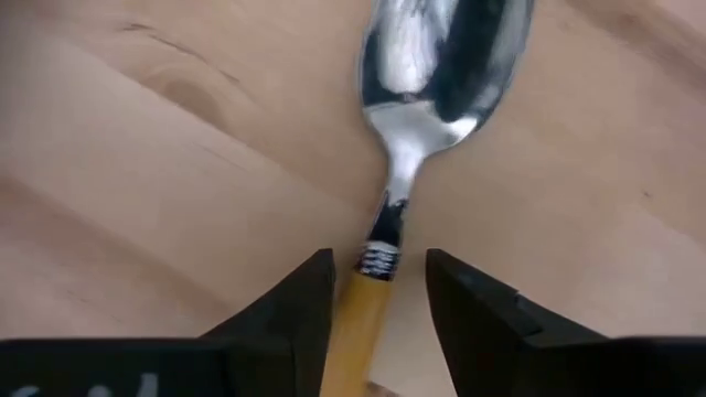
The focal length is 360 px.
Prompt: How much lateral travel brings the tool tip in line with the spoon?
Response: right 1.6 cm

Prompt: What's the along-axis gap between the gripper tips and the spoon?
Response: 1.2 cm

